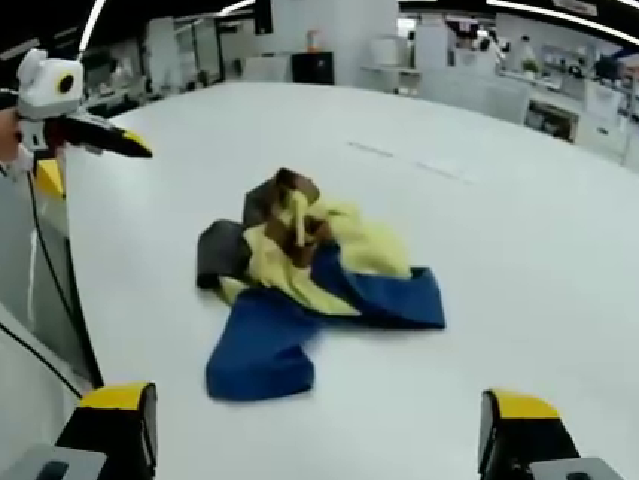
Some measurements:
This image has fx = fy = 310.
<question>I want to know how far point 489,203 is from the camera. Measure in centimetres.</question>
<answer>I'd estimate 43 cm.</answer>
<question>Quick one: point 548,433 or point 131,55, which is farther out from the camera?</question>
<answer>It's point 131,55.</answer>
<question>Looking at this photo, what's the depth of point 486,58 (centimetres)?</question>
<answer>Around 195 cm.</answer>
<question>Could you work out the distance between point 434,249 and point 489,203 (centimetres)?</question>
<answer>My estimate is 17 cm.</answer>
